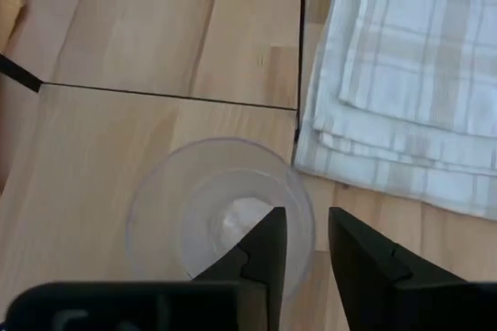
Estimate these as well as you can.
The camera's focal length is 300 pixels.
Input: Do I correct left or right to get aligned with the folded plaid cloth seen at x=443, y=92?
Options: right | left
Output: right
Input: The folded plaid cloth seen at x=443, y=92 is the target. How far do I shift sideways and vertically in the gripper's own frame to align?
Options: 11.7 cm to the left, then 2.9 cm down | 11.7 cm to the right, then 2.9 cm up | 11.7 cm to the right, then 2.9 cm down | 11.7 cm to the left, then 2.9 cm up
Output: 11.7 cm to the right, then 2.9 cm up
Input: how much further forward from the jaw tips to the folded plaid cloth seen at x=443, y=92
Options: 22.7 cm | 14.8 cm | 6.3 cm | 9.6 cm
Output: 14.8 cm
